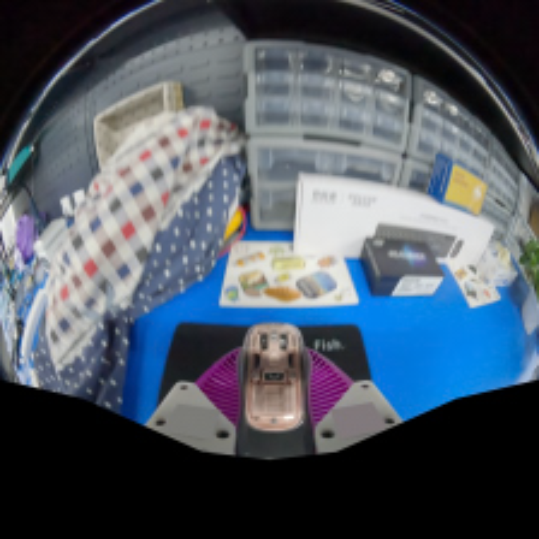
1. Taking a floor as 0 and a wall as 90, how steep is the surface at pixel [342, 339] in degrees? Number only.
1
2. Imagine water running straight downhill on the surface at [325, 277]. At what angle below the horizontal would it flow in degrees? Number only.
0
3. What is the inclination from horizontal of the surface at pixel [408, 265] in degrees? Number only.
4
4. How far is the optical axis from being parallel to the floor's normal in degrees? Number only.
46
